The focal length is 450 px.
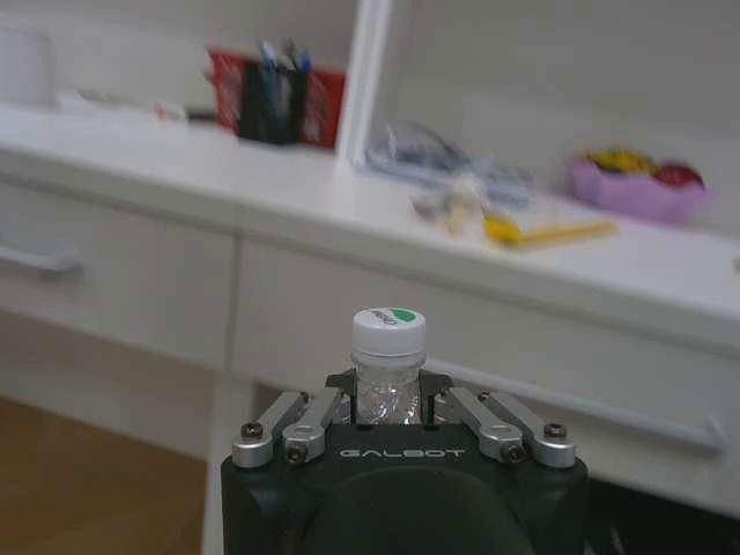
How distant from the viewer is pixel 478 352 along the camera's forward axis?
14.39 inches

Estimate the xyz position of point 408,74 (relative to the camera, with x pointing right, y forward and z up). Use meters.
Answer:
(0.078, 0.803, 0.367)

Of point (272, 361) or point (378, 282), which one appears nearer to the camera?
point (378, 282)

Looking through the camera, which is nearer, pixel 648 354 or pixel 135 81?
pixel 648 354

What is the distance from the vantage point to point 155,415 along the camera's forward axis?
1.115m

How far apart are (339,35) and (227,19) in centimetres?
22.9

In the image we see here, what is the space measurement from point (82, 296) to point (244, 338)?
0.536ft

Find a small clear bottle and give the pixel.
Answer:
(386,368)

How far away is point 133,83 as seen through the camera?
0.962m

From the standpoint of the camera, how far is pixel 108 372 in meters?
1.103

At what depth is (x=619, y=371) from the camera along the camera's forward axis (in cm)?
34.9

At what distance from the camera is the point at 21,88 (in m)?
0.622

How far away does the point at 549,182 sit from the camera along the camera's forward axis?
813 millimetres

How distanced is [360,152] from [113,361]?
32.68 inches

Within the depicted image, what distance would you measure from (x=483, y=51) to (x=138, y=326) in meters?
0.695

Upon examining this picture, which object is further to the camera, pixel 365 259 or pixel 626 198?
pixel 626 198

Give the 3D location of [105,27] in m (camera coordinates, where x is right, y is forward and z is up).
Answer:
(-0.539, 0.933, 0.528)

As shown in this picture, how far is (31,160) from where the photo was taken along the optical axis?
390 millimetres
